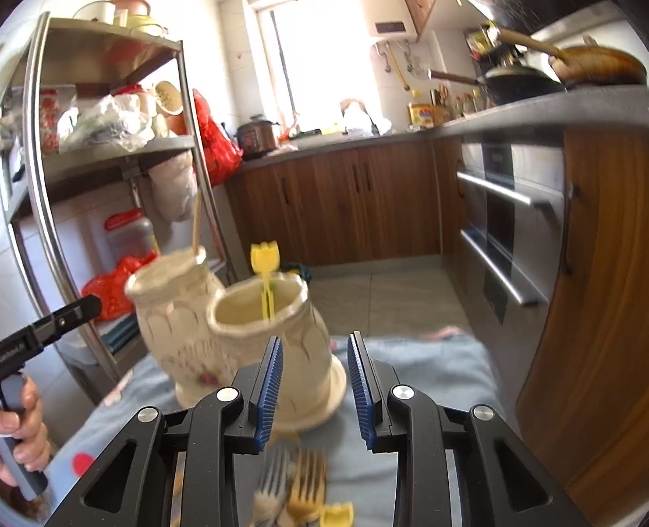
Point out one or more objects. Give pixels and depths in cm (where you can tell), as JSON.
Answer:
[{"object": "silver fork", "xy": [268, 482], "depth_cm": 15.6}, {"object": "gold fork", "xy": [306, 482], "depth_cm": 15.2}, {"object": "metal shelf rack", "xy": [40, 163]}, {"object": "yellow plastic fork", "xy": [265, 259], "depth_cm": 22.3}]

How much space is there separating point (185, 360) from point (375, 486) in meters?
0.177

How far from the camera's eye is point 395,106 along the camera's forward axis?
64.73 inches

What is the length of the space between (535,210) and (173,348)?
0.627m

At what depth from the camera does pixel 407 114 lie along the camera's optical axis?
5.378 feet

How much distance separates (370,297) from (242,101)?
5.468 ft

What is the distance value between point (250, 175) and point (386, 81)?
1190 millimetres

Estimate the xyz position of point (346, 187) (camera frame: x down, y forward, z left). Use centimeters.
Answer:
(-41.6, 143.9, -12.3)

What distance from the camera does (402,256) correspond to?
154.7cm

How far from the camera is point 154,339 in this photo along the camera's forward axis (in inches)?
7.18

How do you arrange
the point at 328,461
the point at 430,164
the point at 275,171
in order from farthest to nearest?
the point at 275,171, the point at 430,164, the point at 328,461

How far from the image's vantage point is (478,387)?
0.201 metres

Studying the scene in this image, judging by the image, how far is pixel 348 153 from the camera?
136.0cm

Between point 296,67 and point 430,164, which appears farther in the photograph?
point 296,67

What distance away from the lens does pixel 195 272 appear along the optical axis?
0.196 metres

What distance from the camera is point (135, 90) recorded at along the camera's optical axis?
587 mm

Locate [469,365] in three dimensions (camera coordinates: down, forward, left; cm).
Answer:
(9.9, 22.7, -14.5)

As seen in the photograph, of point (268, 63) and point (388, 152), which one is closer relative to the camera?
point (388, 152)
